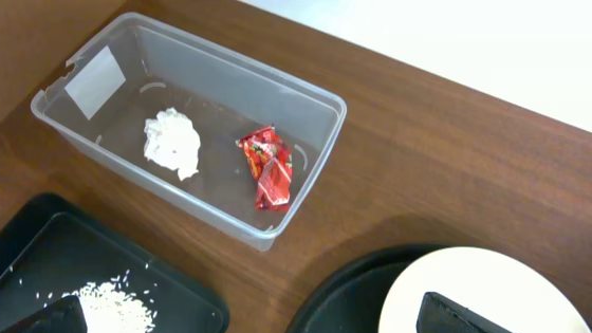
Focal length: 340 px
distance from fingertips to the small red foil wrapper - 35 cm
